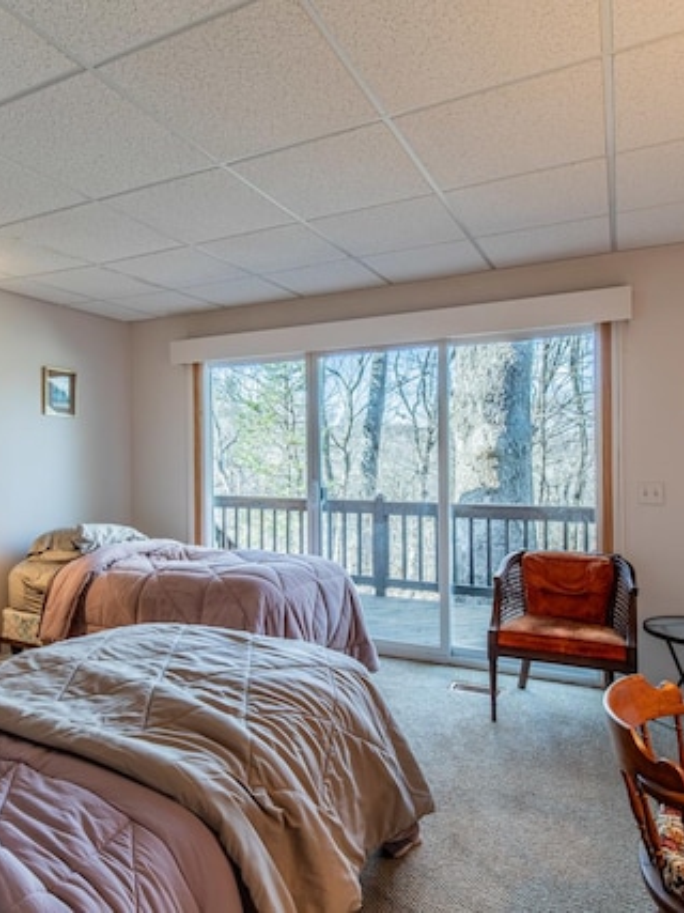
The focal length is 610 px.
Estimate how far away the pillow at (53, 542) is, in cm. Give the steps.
Endpoints: (27, 553), (77, 547)
Actual size ≈ 32.4 cm
Size in pixels = sqrt((77 - 27)^2 + (553 - 547)^2) = 50 px
Distance = focal length * actual size / size in pixels = 610 * 32.4 / 50 = 395.3 cm
